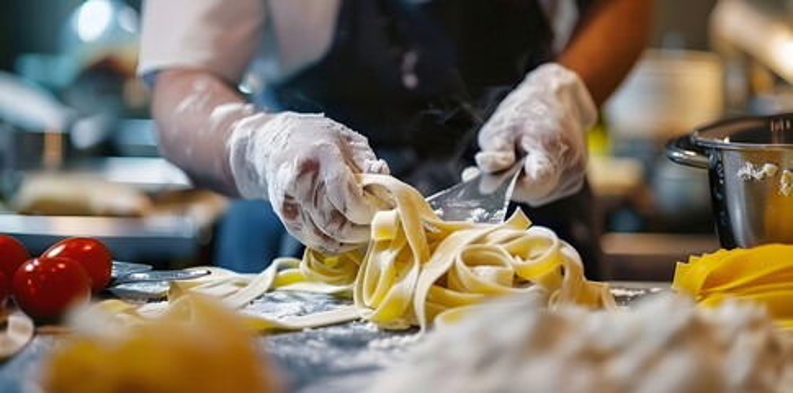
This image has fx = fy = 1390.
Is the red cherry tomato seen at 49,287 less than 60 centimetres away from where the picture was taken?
no

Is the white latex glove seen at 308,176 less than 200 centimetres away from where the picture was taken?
yes

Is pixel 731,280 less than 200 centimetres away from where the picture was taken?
yes

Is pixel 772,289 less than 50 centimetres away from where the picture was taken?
no

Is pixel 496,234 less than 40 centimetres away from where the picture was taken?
no

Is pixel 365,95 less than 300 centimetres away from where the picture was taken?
yes

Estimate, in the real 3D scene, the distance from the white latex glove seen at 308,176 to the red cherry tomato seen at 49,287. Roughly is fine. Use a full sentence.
Between the white latex glove seen at 308,176 and the red cherry tomato seen at 49,287, the distance is 19 centimetres.

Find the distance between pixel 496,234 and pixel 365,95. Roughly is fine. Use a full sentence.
Between pixel 496,234 and pixel 365,95, the distance is 40 centimetres.

